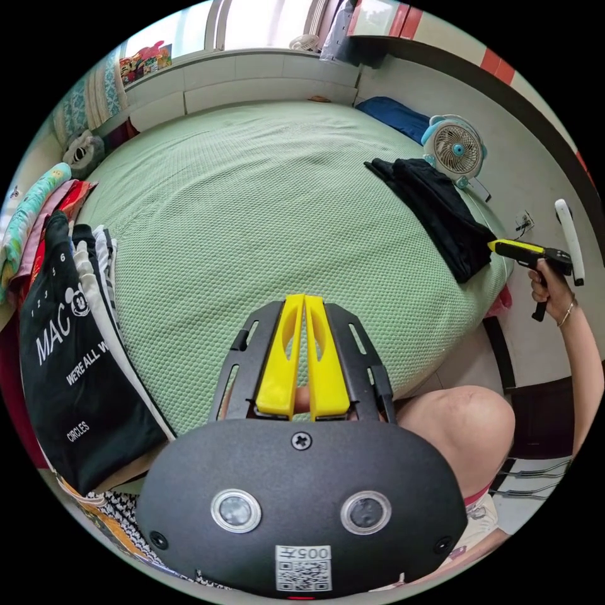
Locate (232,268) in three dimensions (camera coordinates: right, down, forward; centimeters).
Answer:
(-11.5, -6.2, 26.1)

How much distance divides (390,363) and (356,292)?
12.6 cm

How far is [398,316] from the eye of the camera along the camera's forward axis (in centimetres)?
27.3

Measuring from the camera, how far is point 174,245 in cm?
25.2

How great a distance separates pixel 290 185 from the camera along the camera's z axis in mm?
334

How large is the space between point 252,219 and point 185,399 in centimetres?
31.6

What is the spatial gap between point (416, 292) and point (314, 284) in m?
0.194

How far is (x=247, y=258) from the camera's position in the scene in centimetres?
27.2

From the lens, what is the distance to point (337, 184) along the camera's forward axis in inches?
13.93

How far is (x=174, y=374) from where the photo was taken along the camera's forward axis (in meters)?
0.207

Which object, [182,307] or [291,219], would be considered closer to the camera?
[182,307]

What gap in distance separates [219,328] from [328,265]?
7.69 inches

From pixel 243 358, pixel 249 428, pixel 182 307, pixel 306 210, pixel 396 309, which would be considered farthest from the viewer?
pixel 306 210

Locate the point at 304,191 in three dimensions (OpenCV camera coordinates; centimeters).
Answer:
(-0.4, -24.6, 33.2)

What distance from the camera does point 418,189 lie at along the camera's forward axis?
334 mm

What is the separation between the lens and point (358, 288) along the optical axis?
28.3 cm

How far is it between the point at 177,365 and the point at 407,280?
40.9 cm

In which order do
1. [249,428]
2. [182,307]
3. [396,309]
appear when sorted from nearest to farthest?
[249,428]
[182,307]
[396,309]

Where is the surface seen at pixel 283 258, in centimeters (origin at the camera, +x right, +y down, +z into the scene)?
(-3.6, -7.9, 27.9)

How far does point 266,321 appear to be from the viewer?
9.9 centimetres

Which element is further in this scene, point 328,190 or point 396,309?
point 328,190

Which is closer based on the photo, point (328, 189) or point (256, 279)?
point (256, 279)

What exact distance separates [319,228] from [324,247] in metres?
0.043
